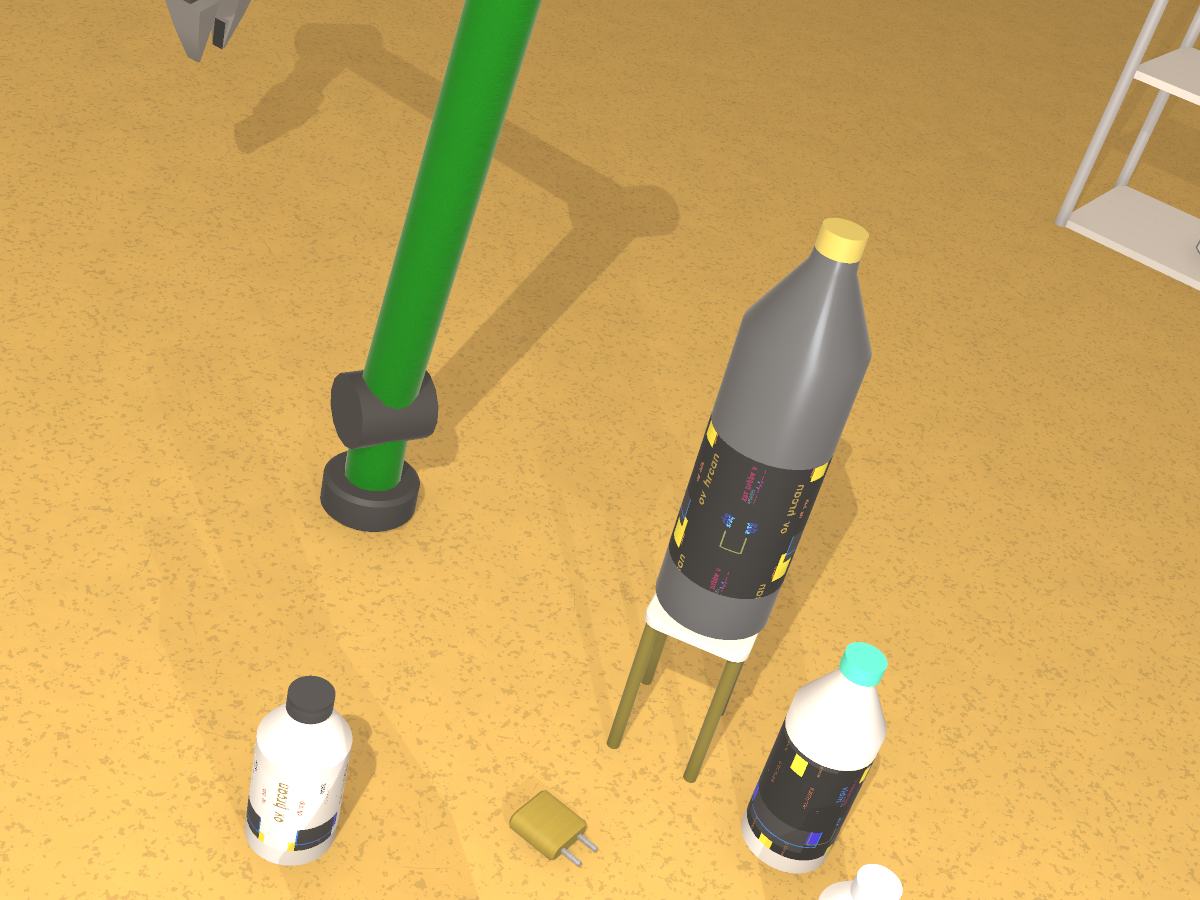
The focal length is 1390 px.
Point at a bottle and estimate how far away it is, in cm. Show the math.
Location: (769, 442)
Opposite edges: (715, 404), (834, 451)
Size in pixels = sqrt((834 - 715)**2 + (451 - 404)**2) = 128 px
True size ~ 8.5 cm
Distance from the camera = focal length * true size / size in pixels = 1390 * 8.5 / 128 = 92.3 cm
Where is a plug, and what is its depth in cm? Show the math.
Location: (550, 826)
Opposite edges: (539, 851), (572, 811)
Size in pixels = sqrt((572 - 539)**2 + (851 - 811)**2) = 52 px
True size ~ 3.9 cm
Distance from the camera = focal length * true size / size in pixels = 1390 * 3.9 / 52 = 104.2 cm
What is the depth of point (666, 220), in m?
1.924
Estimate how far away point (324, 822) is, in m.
0.923
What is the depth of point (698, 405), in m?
1.540
